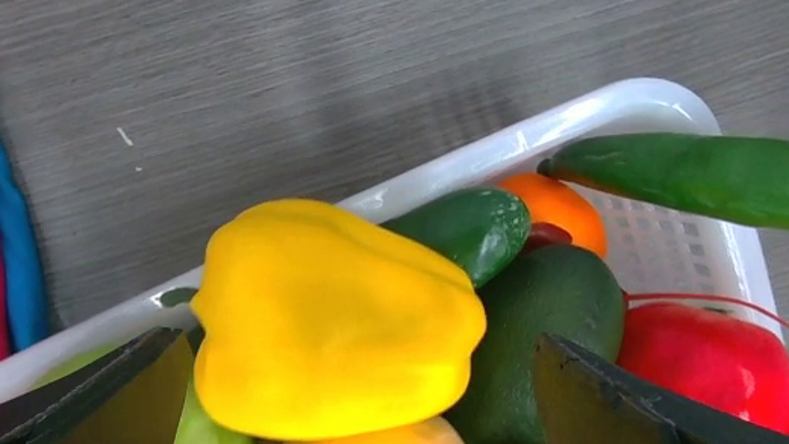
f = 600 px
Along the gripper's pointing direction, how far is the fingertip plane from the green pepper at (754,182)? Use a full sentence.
For the fingertips to be even with the green pepper at (754,182), the arm must advance 0.069 metres.
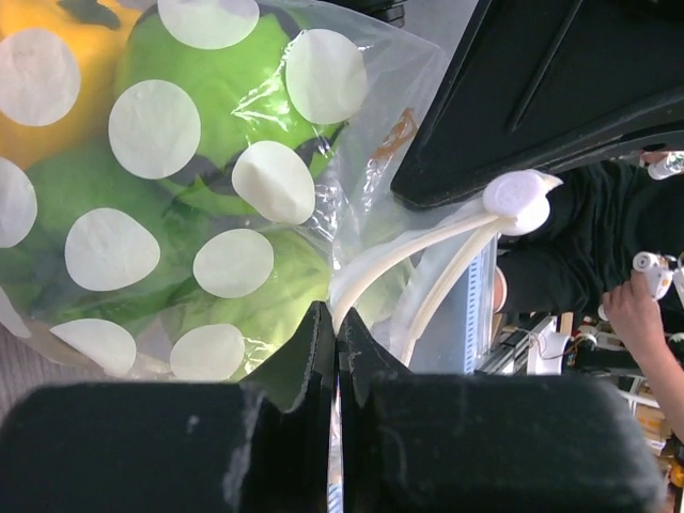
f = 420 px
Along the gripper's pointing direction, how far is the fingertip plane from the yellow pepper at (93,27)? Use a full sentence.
For the fingertips to be even with the yellow pepper at (93,27), the arm must advance 0.055 metres.
